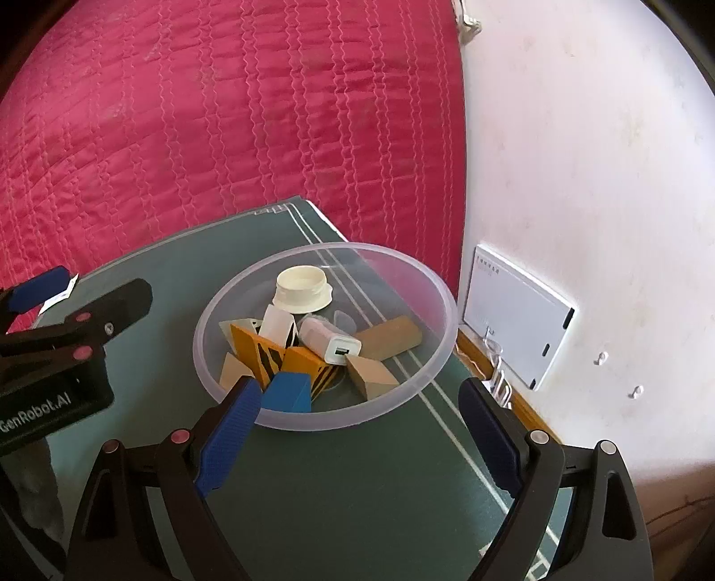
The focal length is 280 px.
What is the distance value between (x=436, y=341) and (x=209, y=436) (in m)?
0.199

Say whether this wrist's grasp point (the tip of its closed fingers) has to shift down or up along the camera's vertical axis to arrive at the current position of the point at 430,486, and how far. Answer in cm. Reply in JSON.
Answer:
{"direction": "down", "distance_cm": 7.6}

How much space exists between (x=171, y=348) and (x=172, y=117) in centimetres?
51.2

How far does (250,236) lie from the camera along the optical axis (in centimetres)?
44.9

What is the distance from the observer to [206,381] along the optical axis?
170 millimetres

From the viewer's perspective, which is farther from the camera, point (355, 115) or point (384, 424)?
point (355, 115)

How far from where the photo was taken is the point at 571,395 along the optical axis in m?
0.581

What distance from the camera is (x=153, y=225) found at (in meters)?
0.497

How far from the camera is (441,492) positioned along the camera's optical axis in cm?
13.2

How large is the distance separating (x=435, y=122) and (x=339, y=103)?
0.274 metres

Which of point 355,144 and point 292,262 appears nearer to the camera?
point 292,262

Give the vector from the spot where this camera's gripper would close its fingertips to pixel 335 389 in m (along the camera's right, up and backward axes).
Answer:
(-0.018, -0.029, -0.072)

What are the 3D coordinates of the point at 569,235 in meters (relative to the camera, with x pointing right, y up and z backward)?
(0.506, 0.160, -0.502)

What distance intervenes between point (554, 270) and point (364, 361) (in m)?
0.644

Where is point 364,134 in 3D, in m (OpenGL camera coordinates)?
(0.015, 0.409, -0.583)

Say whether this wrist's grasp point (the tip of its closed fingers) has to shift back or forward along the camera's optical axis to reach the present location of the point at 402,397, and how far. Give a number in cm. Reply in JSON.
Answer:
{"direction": "forward", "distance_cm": 2.5}

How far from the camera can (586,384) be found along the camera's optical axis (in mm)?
527

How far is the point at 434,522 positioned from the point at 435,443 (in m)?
0.056

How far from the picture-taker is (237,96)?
430 mm

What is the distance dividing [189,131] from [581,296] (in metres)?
0.983

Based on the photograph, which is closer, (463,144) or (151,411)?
(151,411)

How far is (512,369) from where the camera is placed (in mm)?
809

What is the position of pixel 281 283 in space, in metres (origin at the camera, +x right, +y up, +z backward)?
(-0.076, 0.019, -0.266)

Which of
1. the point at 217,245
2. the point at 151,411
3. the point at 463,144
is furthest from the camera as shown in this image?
the point at 463,144

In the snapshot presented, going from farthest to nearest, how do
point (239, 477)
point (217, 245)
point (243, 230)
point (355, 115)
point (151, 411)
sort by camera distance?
point (355, 115) → point (243, 230) → point (217, 245) → point (151, 411) → point (239, 477)

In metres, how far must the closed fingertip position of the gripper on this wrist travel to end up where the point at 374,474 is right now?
0.073

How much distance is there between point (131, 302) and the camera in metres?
0.092
